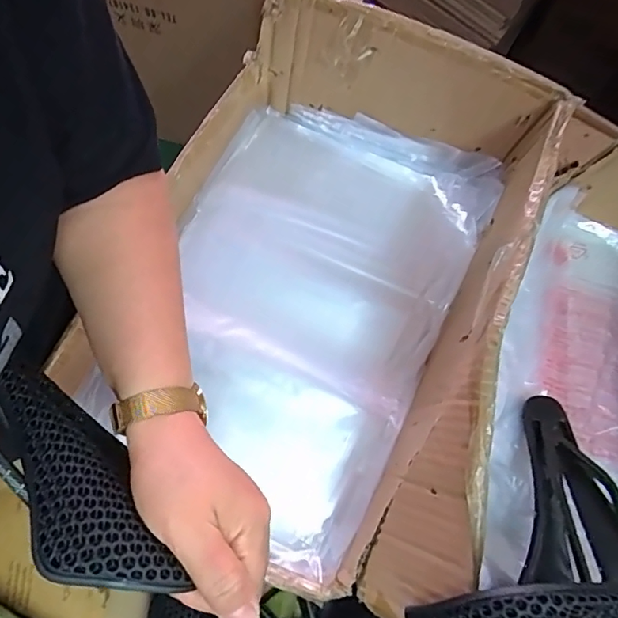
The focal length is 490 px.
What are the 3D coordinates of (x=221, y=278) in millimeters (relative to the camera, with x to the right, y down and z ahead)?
(-89, -30, 483)

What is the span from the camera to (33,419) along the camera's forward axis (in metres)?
0.263

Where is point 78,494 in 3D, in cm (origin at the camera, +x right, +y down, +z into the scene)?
(-11.9, 9.6, 24.4)

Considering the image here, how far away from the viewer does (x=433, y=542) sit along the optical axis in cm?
33.8

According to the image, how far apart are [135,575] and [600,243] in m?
0.528

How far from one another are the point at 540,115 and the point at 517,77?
4.3cm

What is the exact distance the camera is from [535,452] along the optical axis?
0.445 metres

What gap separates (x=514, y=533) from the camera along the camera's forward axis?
409 mm

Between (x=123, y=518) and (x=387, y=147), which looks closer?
(x=123, y=518)

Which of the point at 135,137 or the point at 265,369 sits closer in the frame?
the point at 135,137

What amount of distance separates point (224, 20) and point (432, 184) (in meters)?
0.755

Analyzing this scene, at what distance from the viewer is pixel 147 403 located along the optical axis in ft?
0.884

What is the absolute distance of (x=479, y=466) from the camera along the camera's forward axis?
320mm

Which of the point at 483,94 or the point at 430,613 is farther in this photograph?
the point at 483,94

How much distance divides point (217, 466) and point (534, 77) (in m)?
0.378

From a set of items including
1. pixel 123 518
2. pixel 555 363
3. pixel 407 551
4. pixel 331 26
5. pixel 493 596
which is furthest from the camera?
pixel 555 363

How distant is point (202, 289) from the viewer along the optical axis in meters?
0.478

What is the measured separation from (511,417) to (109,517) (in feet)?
1.169

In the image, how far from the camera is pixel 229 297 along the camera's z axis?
1.568 ft

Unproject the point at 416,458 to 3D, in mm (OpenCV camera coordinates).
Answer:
(79, 111, 371)

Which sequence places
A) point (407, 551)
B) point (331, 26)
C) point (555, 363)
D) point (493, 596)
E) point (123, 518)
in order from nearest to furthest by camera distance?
point (123, 518)
point (493, 596)
point (407, 551)
point (331, 26)
point (555, 363)

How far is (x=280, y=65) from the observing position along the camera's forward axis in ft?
1.570

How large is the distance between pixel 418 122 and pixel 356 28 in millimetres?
114
